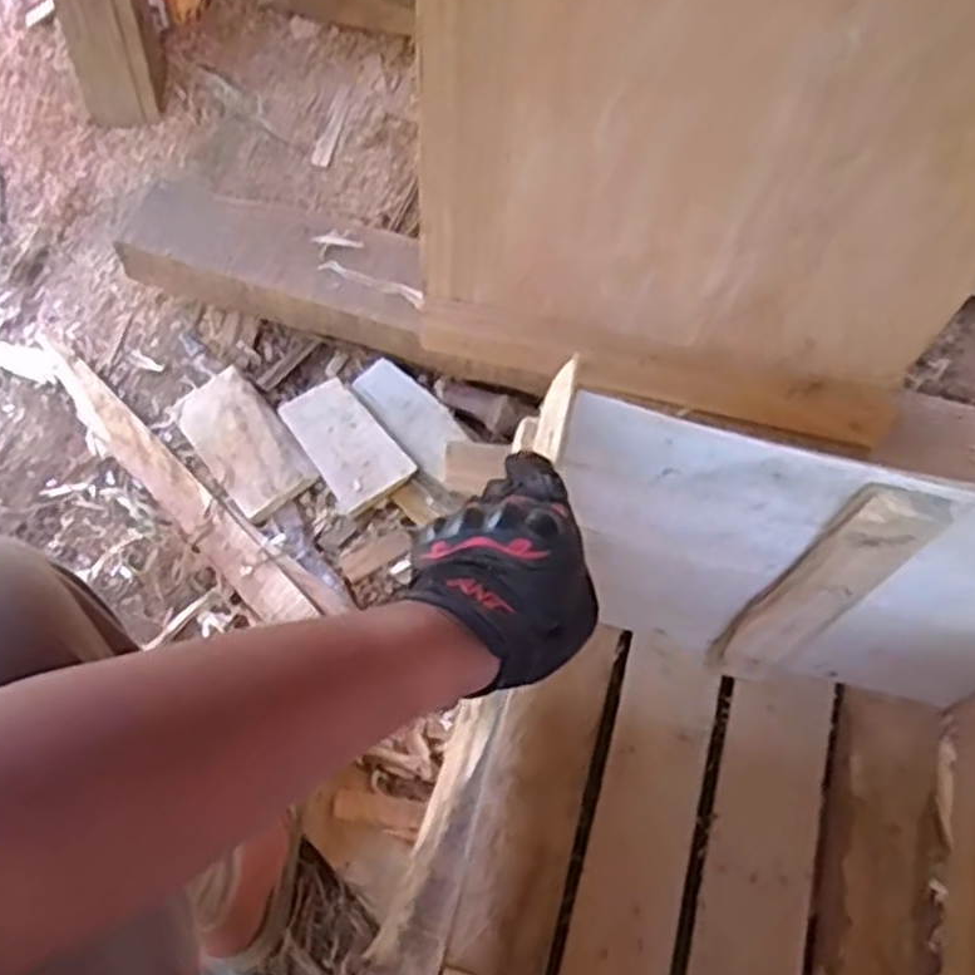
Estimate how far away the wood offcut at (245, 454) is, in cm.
99.2
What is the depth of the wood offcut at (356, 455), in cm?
98.2
